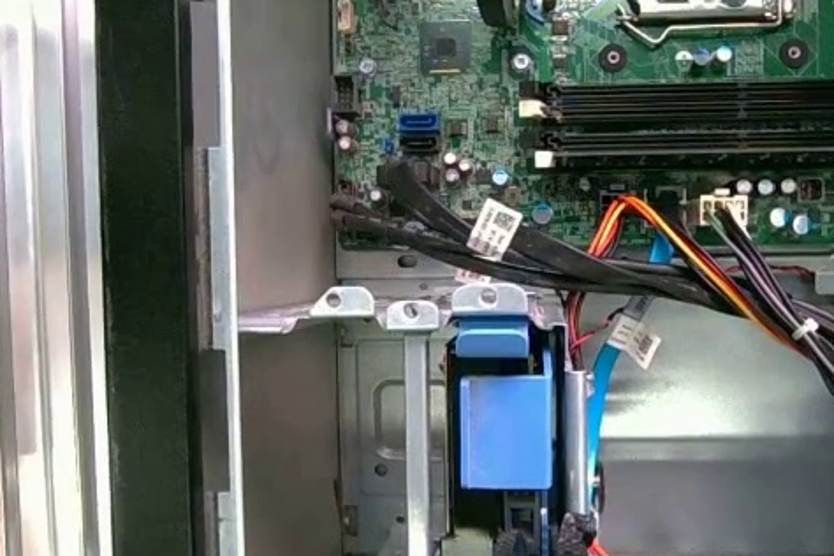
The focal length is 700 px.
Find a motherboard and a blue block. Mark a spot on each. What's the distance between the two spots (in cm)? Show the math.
Motherboard: at (570, 34), depth ~ 29.4 cm
Blue block: at (504, 410), depth ~ 16.1 cm
Gap across the image ~ 13.9 cm
Depth gap = 29.4 - 16.1 = 13.3 cm
Straight-line distance = sqrt(gap across the image**2 + depth gap**2) = sqrt(13.9**2 + 13.3**2) = 19.2 cm
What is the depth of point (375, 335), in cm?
31.8
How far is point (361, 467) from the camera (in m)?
0.32
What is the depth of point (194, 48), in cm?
14.9
